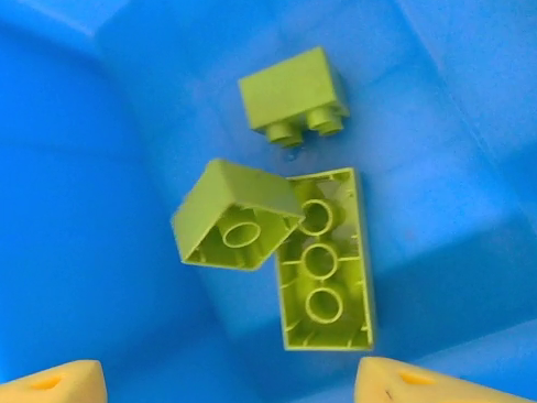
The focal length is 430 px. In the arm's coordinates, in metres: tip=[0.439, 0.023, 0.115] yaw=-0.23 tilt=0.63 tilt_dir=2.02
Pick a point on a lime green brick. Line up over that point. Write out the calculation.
Lime green brick: pixel (240, 210)
Going straight down, the gripper lands at: (310, 317)
Gap right in the image ≈ -0.016 m
Gap up in the image ≈ 0.038 m
Image right, in the arm's axes = (cos(yaw), sin(yaw)) = (cos(-0.23), sin(-0.23)) = (0.974, -0.228)
Image up, in the arm's axes = (-sin(yaw), cos(yaw)) = (0.228, 0.974)
Move = gap right · image right + gap up · image up = -0.016 · (0.974, -0.228) + 0.038 · (0.228, 0.974) = (-0.007, 0.041) m
Goal = tip + move = (0.439, 0.023) + (-0.007, 0.041) = (0.432, 0.064) m
Length of the move = √((-0.007)² + 0.041²) = 0.042 m
Already lined up (within 0.02 m)? 0.042 ≥ 0.02, so no
